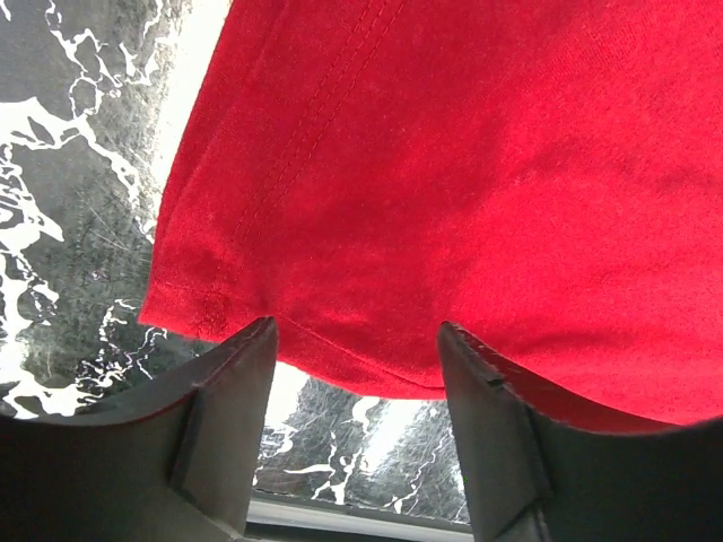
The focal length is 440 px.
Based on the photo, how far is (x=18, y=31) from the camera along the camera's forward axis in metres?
0.107

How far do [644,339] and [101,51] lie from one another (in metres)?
0.207

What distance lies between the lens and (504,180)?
135 millimetres

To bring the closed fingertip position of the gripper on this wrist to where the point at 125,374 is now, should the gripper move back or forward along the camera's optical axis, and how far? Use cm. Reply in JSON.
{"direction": "forward", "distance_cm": 2.2}

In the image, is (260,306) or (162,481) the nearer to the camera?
(162,481)

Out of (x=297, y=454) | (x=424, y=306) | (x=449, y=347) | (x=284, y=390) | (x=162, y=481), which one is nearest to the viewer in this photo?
(x=162, y=481)

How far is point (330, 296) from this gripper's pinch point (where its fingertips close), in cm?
1.6

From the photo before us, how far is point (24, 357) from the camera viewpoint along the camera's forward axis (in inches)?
6.42

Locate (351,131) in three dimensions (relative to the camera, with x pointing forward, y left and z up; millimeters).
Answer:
(124, 3, 40)

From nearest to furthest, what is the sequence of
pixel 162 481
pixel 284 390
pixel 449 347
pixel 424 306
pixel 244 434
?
pixel 162 481
pixel 244 434
pixel 449 347
pixel 424 306
pixel 284 390

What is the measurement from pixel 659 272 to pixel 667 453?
0.455ft

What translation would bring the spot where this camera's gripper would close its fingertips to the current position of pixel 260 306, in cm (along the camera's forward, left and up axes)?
(0.4, 3.4, 0.8)

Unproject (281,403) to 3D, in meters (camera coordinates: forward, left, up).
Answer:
(0.187, 0.034, -0.055)

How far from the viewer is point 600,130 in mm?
129

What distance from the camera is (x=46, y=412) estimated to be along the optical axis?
0.180 meters

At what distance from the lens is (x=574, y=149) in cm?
13.1

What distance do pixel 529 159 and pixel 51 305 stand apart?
166 millimetres

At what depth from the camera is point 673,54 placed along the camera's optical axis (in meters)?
0.120

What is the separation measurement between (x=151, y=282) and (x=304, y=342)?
0.056 meters

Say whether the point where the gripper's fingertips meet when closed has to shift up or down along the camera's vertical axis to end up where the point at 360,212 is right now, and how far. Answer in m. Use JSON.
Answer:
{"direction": "up", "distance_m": 0.039}

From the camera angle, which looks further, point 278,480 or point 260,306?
point 278,480

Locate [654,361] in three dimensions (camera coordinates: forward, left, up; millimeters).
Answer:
(180, -120, -36)

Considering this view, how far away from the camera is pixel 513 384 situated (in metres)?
0.091

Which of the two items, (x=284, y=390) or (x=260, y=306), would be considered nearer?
(x=260, y=306)

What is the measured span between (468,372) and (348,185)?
63 mm

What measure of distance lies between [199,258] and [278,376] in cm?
6.2

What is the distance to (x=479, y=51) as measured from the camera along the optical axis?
4.53 inches
